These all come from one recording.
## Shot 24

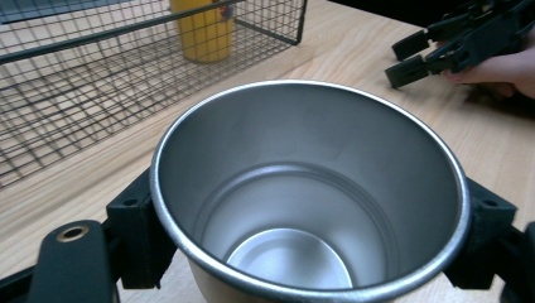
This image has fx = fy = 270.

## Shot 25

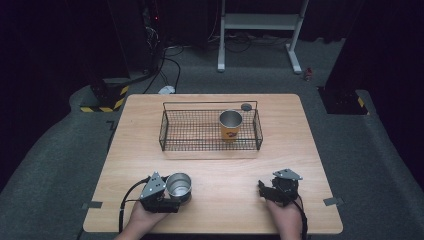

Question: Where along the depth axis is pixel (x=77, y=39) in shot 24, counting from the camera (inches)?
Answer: Approx. 6.6 inches

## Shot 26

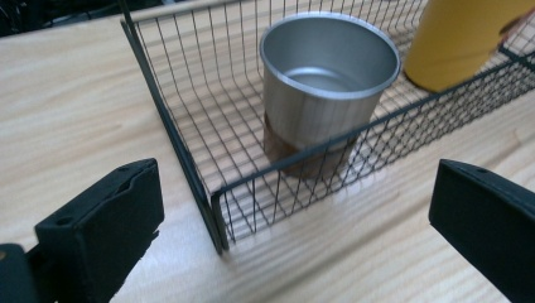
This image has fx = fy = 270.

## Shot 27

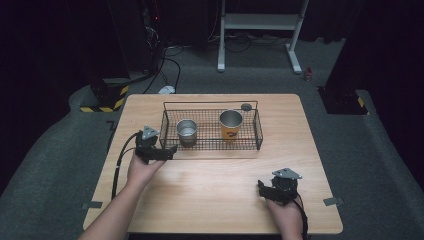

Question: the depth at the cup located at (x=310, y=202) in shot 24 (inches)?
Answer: Approx. 4.7 inches

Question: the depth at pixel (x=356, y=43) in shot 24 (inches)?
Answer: Approx. 15.8 inches

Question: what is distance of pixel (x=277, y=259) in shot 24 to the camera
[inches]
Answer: Approx. 4.7 inches

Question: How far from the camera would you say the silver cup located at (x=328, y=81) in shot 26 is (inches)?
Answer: Approx. 7.9 inches

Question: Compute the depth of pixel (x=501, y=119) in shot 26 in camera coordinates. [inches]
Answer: Approx. 9.6 inches

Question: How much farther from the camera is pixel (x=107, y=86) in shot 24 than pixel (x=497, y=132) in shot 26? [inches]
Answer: 1.6 inches

